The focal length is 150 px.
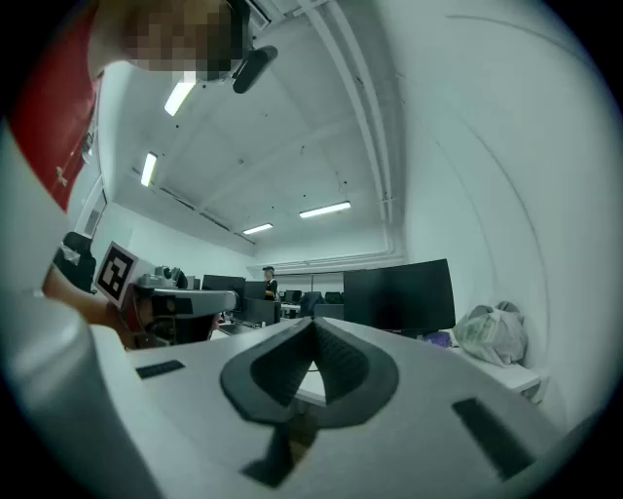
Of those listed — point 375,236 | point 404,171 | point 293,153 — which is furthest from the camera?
point 375,236

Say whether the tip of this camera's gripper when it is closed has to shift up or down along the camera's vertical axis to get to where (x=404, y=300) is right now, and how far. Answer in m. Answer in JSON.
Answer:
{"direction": "down", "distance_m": 0.256}

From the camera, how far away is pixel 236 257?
17.612 feet

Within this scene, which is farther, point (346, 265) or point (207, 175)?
point (346, 265)

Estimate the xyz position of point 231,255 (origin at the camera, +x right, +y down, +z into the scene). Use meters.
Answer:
(-3.148, 0.443, 5.199)

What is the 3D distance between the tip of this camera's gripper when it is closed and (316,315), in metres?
1.024

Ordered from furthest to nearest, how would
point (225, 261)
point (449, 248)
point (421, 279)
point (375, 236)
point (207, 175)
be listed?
1. point (225, 261)
2. point (375, 236)
3. point (207, 175)
4. point (449, 248)
5. point (421, 279)

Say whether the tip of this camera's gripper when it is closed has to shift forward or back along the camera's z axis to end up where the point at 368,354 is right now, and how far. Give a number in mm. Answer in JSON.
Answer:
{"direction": "back", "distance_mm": 51}

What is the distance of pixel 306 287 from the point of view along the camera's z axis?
4973 millimetres

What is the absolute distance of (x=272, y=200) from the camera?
386.0cm

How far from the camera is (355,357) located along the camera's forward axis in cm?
6.1

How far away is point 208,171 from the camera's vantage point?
278.6cm

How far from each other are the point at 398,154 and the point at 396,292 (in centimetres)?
246.9

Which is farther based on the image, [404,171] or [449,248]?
[404,171]

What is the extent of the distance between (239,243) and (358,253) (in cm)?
463.6

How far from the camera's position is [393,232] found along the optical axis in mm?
3679

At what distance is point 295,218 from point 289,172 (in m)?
1.861

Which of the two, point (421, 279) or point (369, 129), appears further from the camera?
point (369, 129)

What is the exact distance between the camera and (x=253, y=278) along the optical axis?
5813 millimetres

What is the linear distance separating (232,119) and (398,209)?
397.3cm

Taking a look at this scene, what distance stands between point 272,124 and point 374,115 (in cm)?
162.1

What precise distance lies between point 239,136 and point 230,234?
13.349ft

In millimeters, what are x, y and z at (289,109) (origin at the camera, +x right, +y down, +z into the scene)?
(-354, -2054, 1744)

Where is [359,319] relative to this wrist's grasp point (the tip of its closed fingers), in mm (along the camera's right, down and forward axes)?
(286, 392, 685)

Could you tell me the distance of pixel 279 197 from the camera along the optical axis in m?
3.756

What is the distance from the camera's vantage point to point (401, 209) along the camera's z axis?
3225 millimetres

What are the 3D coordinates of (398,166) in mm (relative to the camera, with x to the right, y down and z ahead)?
(1585, -1444, 2283)
